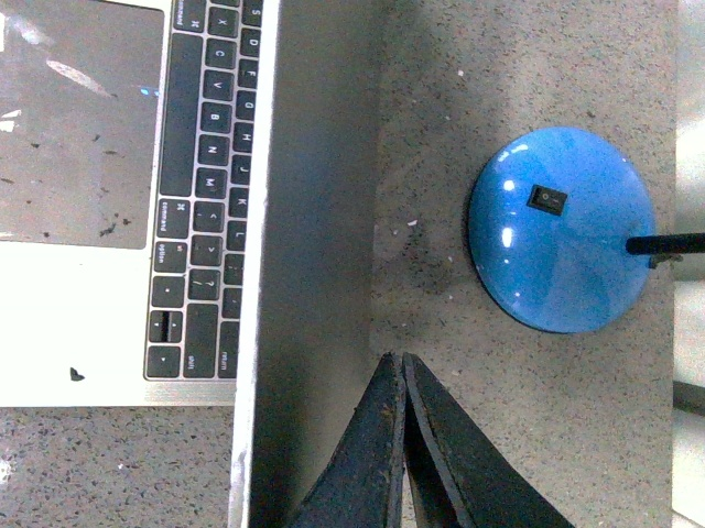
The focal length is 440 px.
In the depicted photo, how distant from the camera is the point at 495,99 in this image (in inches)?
11.55

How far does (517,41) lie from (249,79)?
7.30 inches

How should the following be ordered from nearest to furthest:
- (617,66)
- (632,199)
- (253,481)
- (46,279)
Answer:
(253,481)
(46,279)
(632,199)
(617,66)

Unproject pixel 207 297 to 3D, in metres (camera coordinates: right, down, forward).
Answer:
(-0.080, 0.015, 0.240)

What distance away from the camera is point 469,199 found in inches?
11.24

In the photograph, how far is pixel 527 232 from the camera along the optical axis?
26.7 centimetres

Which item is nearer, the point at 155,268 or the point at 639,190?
the point at 155,268

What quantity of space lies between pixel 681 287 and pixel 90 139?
0.40 meters

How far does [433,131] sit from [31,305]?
250 mm

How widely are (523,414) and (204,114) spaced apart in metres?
0.27

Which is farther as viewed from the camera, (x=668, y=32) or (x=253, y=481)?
(x=668, y=32)

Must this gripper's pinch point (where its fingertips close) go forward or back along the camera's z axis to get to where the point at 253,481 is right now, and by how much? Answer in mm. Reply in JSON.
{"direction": "back", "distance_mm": 28}

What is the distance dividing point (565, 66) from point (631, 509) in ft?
1.03

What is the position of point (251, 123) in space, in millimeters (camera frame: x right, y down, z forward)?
(-58, -83, 250)

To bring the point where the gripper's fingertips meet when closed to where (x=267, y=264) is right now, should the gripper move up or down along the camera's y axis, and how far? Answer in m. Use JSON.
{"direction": "up", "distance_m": 0.023}

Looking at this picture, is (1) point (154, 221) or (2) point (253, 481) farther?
(1) point (154, 221)

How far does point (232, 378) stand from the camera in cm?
24.1

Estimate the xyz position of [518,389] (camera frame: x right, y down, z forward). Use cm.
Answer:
(10.8, 7.9, 28.6)

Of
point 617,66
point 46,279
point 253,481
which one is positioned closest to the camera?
point 253,481

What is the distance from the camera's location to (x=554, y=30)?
12.07 inches

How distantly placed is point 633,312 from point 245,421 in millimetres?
322

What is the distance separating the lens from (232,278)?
243 mm

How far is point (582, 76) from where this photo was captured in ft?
1.02

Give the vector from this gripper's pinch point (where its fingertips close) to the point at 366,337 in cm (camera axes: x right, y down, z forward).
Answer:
(0.0, 1.5, 14.4)

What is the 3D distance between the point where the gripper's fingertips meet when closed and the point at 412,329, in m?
0.17

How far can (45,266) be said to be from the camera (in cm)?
22.6

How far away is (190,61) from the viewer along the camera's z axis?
245 mm
